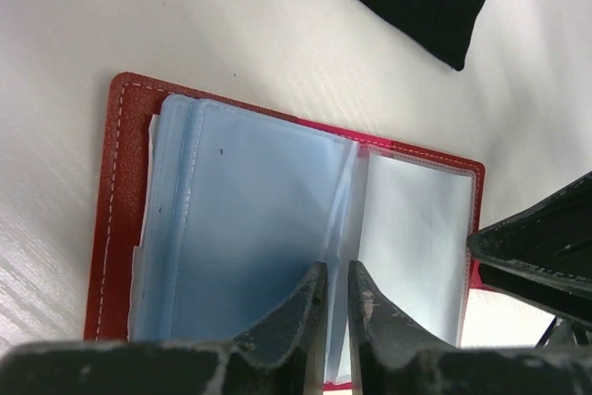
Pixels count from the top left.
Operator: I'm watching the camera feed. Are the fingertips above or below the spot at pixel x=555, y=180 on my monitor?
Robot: below
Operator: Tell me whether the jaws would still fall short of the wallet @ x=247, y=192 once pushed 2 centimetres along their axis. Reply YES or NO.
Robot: NO
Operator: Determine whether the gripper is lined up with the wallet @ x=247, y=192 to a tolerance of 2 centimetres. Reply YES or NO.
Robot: NO
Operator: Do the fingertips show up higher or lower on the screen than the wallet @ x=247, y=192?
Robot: lower
